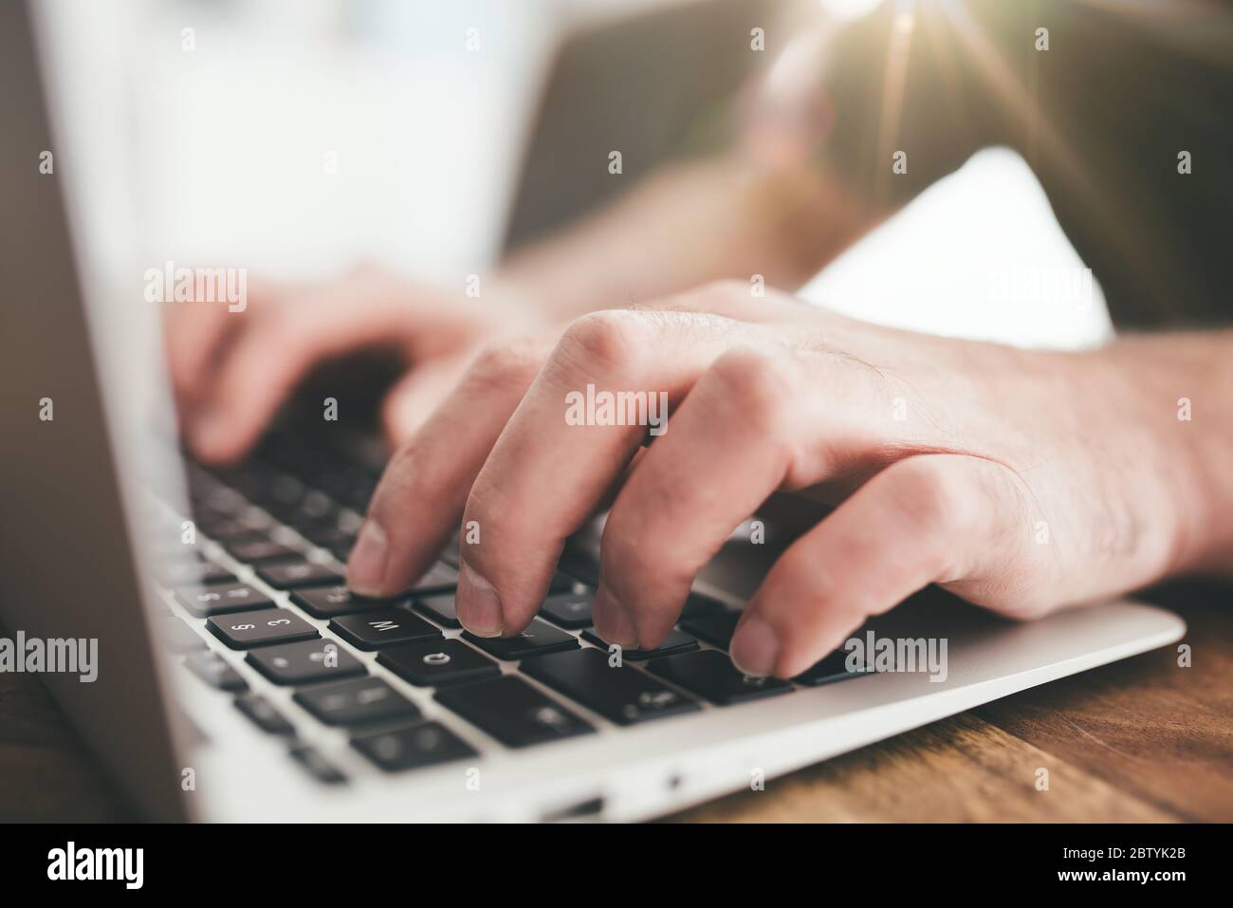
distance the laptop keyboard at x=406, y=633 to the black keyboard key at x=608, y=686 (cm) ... 3.9
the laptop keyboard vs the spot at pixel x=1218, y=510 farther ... spot at pixel x=1218, y=510
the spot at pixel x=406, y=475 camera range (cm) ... 22.8
